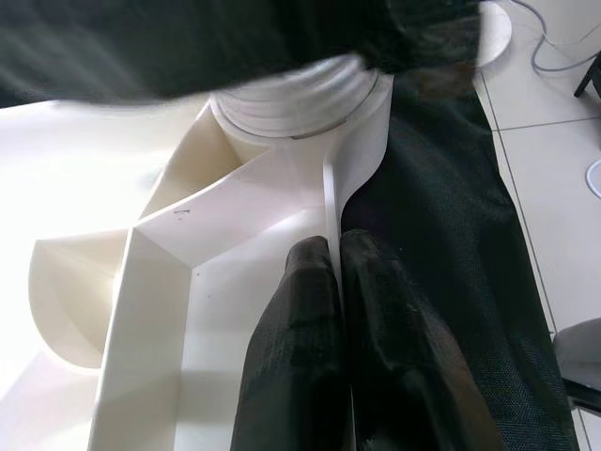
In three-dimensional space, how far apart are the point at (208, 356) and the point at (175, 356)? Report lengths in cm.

about 1.1cm

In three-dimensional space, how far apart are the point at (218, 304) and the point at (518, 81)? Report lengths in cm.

about 101.5cm

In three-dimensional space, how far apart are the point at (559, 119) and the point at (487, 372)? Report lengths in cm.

about 95.3cm

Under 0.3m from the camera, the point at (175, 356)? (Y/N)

Y

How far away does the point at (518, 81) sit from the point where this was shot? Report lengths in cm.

about 91.3cm

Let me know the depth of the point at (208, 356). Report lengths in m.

about 0.126m

